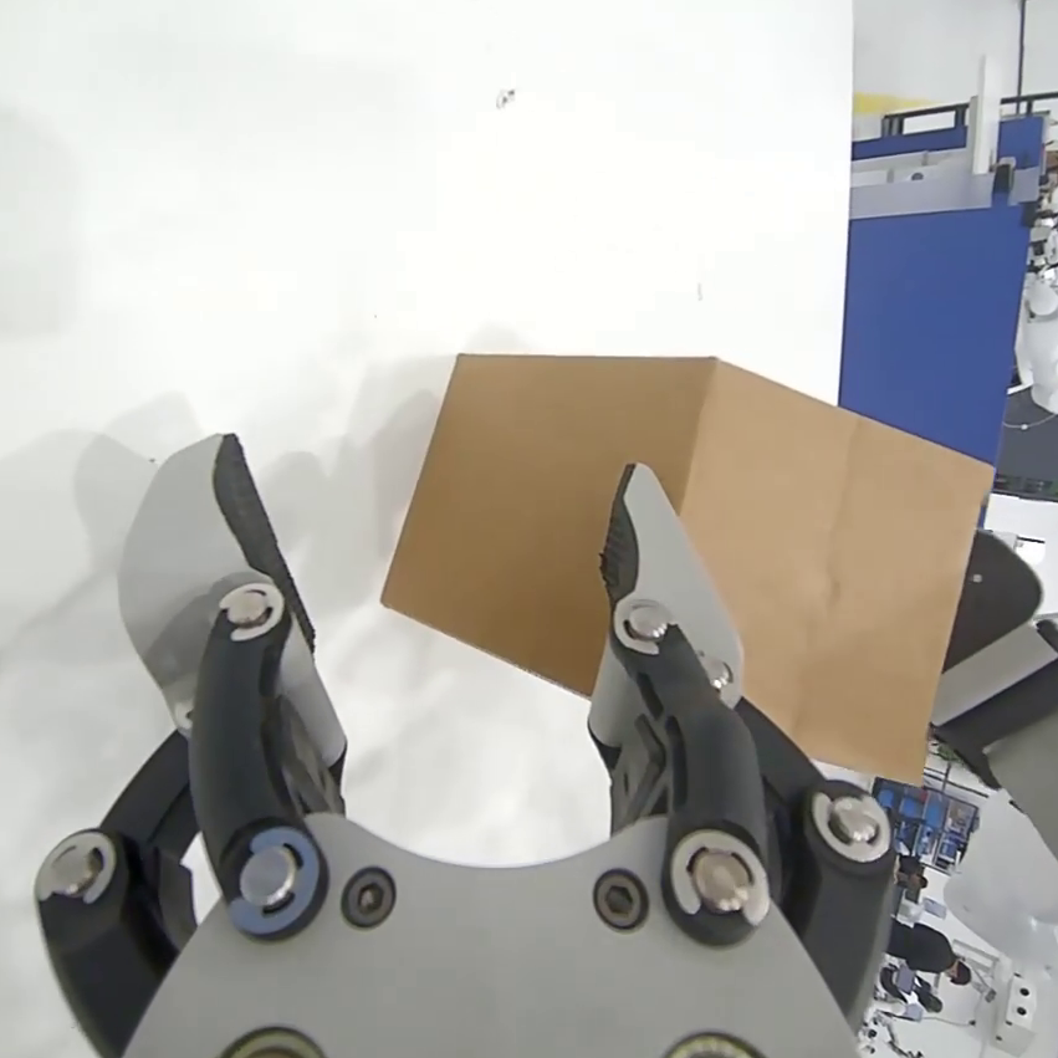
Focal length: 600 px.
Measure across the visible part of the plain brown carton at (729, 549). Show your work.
Real span ≈ 14.0 cm
Opposite edges: (424, 465), (954, 611)
Apparent span = √((954 - 424)² + (611 - 465)²) = 550 px
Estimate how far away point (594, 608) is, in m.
0.134
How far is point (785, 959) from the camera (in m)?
0.055
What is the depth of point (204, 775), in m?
0.068
